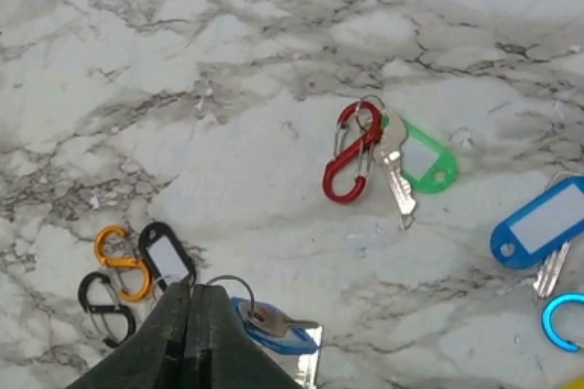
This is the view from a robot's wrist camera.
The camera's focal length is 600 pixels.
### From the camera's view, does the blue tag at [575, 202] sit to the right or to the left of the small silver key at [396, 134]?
Right

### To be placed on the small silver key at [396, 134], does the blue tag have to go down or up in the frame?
Up

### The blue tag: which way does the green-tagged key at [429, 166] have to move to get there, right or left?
Right

